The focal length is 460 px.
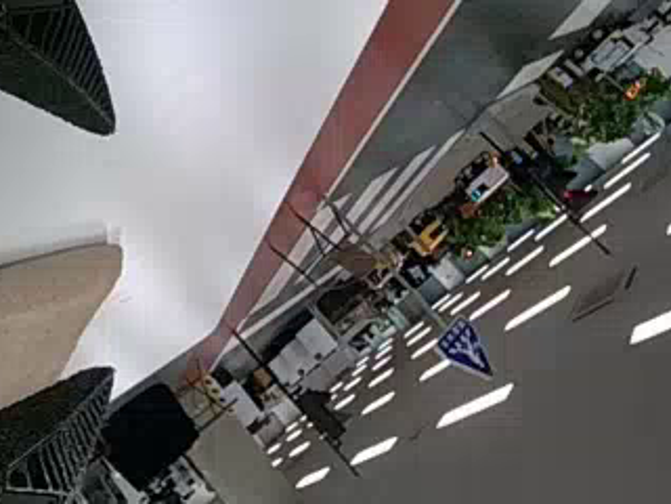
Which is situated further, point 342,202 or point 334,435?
point 334,435

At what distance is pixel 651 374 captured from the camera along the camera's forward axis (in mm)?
3641

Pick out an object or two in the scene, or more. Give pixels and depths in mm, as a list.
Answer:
- folded towel (24, 316): 405 mm

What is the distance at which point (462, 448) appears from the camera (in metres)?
4.90

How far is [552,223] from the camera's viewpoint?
952.2 centimetres

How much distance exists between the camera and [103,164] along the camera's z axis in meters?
0.37

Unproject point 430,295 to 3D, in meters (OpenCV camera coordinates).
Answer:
(1.985, 0.906, 9.794)

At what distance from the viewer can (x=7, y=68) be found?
0.14 metres

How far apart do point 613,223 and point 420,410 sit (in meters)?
4.08

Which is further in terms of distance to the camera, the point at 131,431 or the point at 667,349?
the point at 131,431

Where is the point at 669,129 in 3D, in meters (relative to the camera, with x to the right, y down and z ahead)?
(6.430, -2.375, 9.280)

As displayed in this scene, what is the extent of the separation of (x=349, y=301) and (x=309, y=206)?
5505 millimetres

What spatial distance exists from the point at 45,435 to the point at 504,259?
10380mm

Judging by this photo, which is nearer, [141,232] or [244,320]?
[141,232]

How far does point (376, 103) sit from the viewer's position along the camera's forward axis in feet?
10.60

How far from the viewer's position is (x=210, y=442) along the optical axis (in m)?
6.16

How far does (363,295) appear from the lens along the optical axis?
933.2 cm

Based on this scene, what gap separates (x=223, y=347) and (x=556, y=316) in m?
4.27
